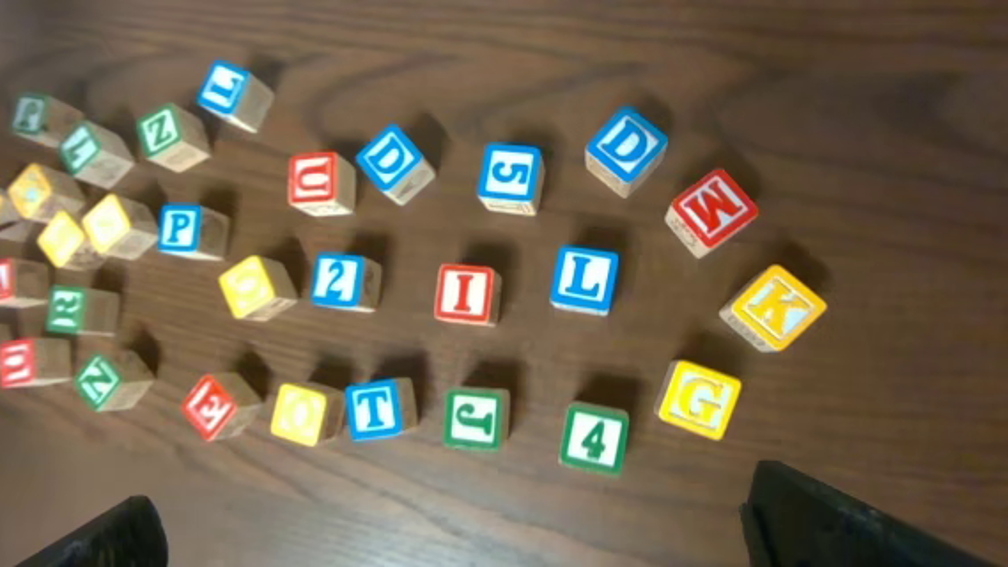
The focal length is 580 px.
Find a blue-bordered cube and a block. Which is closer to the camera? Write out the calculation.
Blue-bordered cube: pixel (509, 192), depth ≈ 30.7 cm
Block: pixel (769, 312), depth ≈ 26.9 cm
Depths: 26.9 < 30.7
Answer: block
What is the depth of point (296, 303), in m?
0.369
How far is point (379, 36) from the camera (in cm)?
36.9
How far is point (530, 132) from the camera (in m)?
0.337
